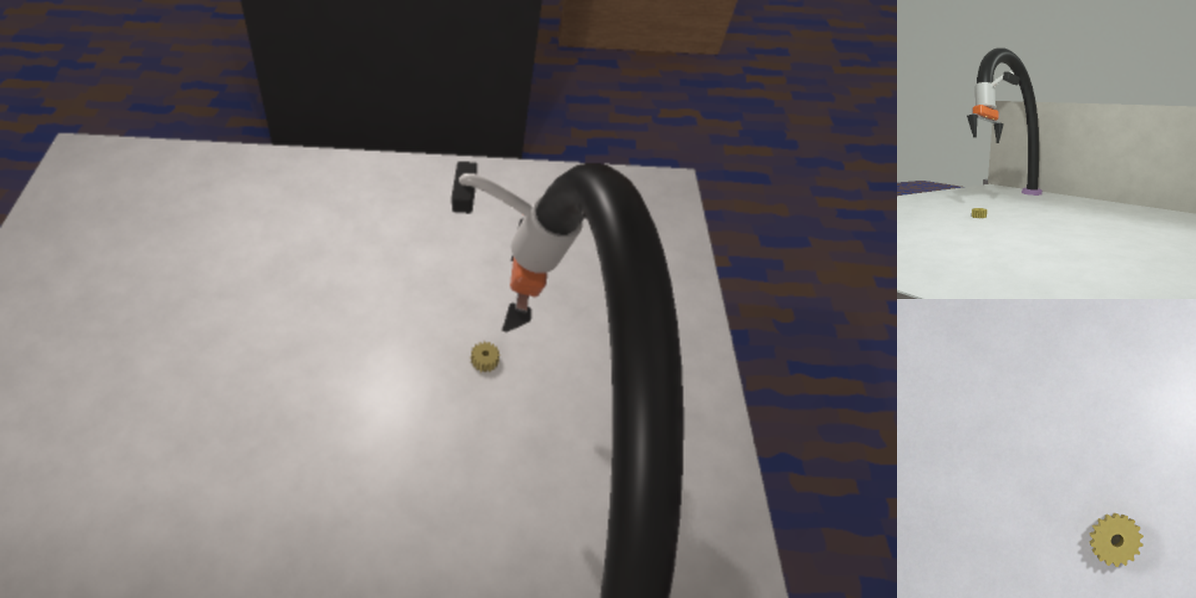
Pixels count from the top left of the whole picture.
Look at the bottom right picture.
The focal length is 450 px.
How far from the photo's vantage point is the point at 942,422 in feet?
1.316

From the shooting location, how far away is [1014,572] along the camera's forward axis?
387 mm

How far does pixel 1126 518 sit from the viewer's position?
367 mm

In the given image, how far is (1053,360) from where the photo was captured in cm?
40.4

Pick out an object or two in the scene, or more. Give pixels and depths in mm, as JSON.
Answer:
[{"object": "gear", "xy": [1122, 546], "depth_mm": 365}]

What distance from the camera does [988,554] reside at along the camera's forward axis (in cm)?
38.9

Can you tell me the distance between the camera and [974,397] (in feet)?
1.320

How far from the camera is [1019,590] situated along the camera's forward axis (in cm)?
38.6
